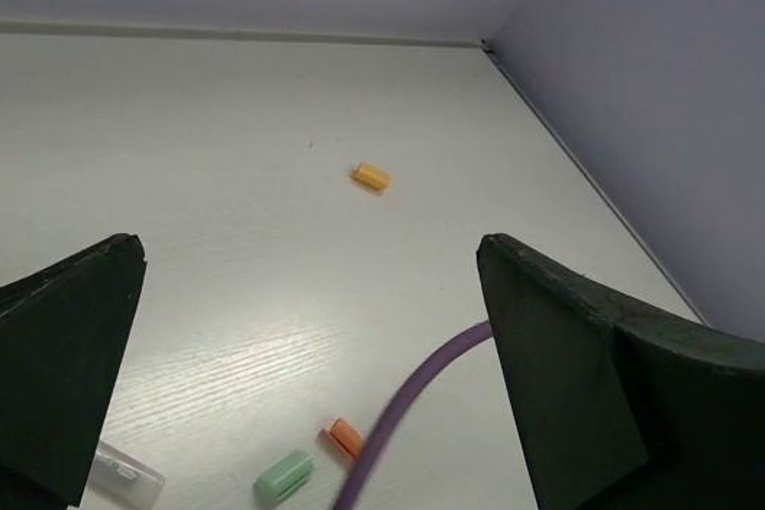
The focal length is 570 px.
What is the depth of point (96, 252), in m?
0.125
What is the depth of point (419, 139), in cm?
78.0
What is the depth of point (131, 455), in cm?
40.4
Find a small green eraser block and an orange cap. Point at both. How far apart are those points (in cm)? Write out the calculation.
Small green eraser block: pixel (290, 471), depth ≈ 42.3 cm
Orange cap: pixel (342, 433), depth ≈ 45.8 cm
Offset across the image ≈ 4.2 cm
Depth offset = 45.8 - 42.3 = 3.5 cm
Total distance = sqrt(offset across the image^2 + depth offset^2) = sqrt(4.2^2 + 3.5^2) = 5.5 cm
